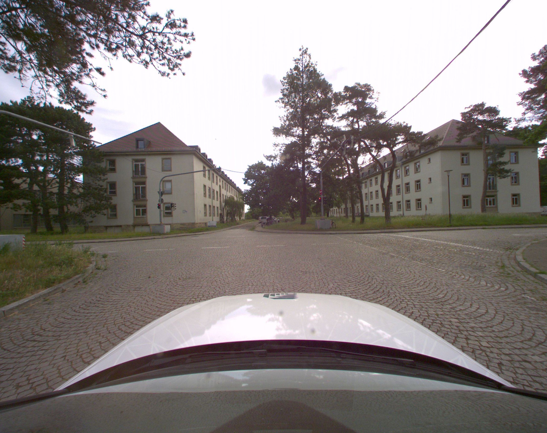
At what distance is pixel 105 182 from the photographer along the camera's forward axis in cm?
3118

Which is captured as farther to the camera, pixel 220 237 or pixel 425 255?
pixel 220 237

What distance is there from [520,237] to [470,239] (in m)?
3.46

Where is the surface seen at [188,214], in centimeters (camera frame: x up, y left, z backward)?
(10, 1372, -3173)

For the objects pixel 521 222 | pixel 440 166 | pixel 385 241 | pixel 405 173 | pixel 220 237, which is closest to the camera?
pixel 385 241

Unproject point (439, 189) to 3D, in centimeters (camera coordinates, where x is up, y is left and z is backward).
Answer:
(419, -2707, -3421)

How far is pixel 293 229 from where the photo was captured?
22446 mm

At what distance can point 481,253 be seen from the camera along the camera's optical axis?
7.79 m

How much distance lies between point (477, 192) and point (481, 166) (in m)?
4.25

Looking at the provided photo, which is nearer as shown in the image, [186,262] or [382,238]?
[186,262]

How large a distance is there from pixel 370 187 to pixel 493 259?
54.6 m

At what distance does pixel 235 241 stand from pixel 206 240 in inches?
114

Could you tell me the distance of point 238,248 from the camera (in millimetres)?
10421

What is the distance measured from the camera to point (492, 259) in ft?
22.9

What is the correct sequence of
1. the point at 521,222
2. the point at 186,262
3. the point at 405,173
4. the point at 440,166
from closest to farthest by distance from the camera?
the point at 186,262 → the point at 521,222 → the point at 440,166 → the point at 405,173

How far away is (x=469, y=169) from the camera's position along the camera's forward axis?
110 feet

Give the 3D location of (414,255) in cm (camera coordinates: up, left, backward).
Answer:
(-149, -522, -781)

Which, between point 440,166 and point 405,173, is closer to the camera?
point 440,166

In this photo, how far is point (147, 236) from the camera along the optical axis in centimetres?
2084

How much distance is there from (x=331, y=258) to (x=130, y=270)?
679cm

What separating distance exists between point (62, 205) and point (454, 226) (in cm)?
4179

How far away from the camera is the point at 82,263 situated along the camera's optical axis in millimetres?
6900

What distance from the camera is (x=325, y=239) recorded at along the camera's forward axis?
43.6 feet
